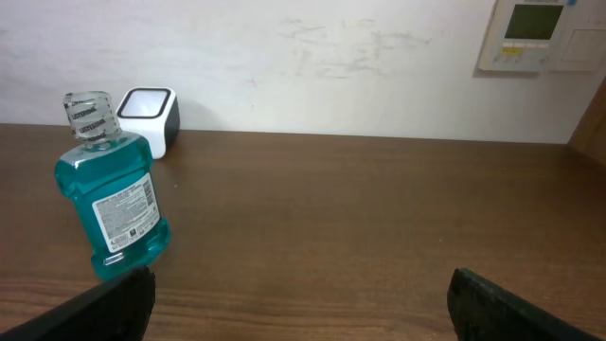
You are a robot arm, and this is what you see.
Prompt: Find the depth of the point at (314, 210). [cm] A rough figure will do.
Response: The depth is 41cm.

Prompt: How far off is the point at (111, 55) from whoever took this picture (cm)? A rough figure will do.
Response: 57cm, roughly.

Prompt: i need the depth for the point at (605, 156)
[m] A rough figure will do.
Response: That's 0.58m.

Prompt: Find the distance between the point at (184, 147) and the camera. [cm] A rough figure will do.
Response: Close to 56cm.

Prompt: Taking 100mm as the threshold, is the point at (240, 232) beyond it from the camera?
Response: yes

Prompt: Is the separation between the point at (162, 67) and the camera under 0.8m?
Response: yes

